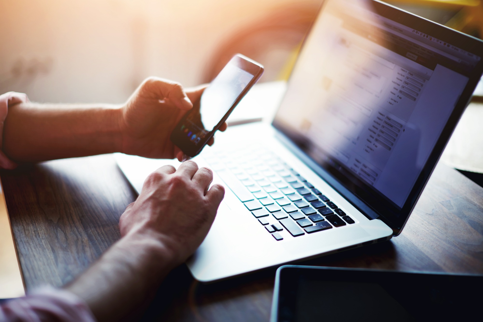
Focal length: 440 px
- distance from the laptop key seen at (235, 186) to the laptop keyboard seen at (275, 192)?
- 0.049 m
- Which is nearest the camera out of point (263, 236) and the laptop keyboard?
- Point (263, 236)
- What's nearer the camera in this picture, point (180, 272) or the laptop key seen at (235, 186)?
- Point (180, 272)
